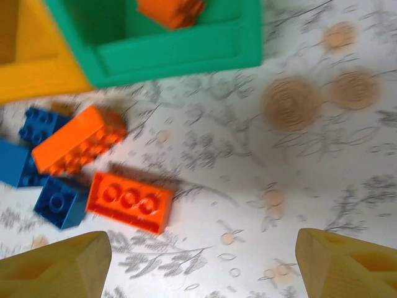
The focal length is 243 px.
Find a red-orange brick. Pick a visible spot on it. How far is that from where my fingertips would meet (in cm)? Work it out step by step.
Where the fingertips would meet: at (203, 241), depth ≈ 9.3 cm
Red-orange brick: at (129, 202), depth ≈ 18.1 cm
Ahead = object depth − fingertip depth = 18.1 − 9.3 = 8.8 cm
Right of the fingertips ≈ -5.4 cm
Down from the fingertips ≈ 0.4 cm
Total distance = √(ahead² + right² + down²) = √(8.8² + (-5.4)² + 0.4²) = 10.3 cm
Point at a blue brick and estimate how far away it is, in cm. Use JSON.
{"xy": [59, 202], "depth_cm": 18.8}
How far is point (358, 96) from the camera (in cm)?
15.6
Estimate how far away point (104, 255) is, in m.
0.090
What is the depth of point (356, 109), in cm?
15.6
